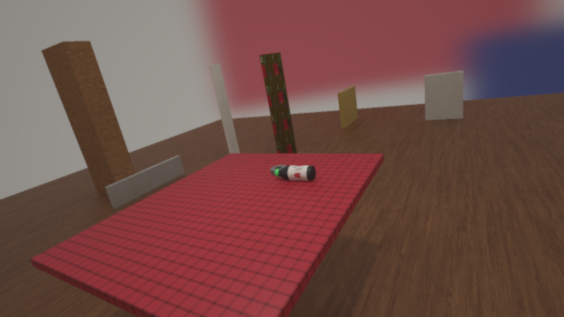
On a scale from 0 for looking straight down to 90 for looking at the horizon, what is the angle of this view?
approximately 73 deg

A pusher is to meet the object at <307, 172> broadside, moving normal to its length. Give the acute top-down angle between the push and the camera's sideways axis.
approximately 61 deg

